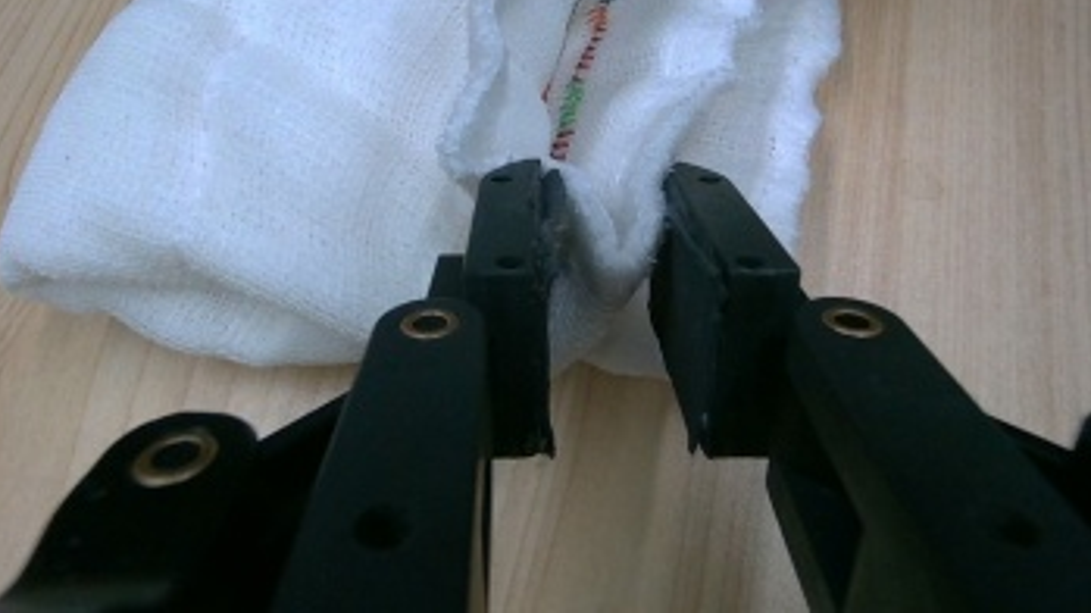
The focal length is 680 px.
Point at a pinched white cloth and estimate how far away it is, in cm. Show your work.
Pixel: (407, 26)
Edges: (54, 106), (816, 120)
Apparent size = √((816 - 54)² + (120 - 106)²) = 762 px
Actual size ≈ 13.2 cm
Depth = focal length × actual size / apparent size = 680 × 13.2 / 762 = 11.8 cm
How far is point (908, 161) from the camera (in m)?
0.139
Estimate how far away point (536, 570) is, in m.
0.116
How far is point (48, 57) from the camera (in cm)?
18.1
